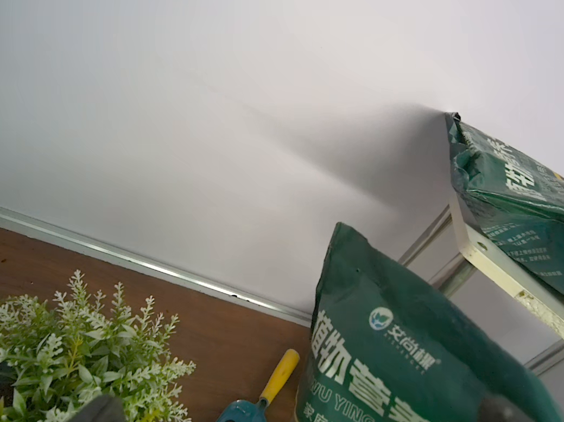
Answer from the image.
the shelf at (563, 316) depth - 361 mm
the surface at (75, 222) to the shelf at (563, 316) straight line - 623 mm
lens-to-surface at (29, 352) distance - 256 mm
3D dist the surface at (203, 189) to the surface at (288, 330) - 282 mm
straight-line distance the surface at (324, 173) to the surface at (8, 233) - 438 mm
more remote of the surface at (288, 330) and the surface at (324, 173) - the surface at (288, 330)
